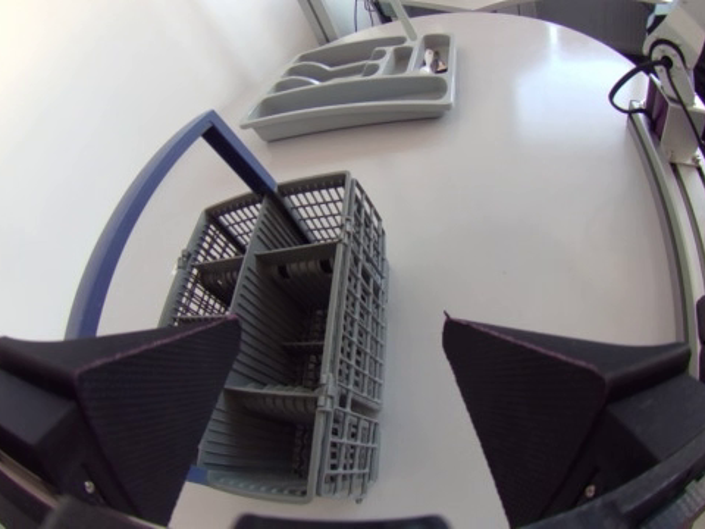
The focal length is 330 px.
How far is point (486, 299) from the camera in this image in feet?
0.891

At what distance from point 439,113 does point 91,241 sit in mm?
694

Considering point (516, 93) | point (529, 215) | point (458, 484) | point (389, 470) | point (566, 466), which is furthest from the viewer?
point (516, 93)

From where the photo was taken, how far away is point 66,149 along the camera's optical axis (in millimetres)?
450

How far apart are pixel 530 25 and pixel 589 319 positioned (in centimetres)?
66.4

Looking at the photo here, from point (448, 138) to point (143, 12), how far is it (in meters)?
0.766

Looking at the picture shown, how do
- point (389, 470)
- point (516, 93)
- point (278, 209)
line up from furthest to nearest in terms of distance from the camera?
1. point (516, 93)
2. point (278, 209)
3. point (389, 470)

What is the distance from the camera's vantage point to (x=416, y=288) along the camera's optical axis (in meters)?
0.303

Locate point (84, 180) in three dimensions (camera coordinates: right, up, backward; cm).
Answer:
(-54.7, 16.2, -50.2)

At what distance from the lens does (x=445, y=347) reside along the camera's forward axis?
0.368 feet

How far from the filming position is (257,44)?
2.821 feet

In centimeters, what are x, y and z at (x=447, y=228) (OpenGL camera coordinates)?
(9.6, 3.5, -32.6)

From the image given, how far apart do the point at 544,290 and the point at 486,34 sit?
0.588 m

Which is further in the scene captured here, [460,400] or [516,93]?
[516,93]

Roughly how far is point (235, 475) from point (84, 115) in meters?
0.709

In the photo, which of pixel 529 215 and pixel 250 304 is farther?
pixel 529 215

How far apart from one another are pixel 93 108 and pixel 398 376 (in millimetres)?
741

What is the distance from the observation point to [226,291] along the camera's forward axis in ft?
0.891

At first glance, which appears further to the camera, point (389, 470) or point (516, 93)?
point (516, 93)

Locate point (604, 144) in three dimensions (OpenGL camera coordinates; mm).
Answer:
(309, 137, -301)

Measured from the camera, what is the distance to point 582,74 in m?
0.379

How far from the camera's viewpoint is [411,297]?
0.985 feet

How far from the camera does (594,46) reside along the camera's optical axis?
0.409 metres
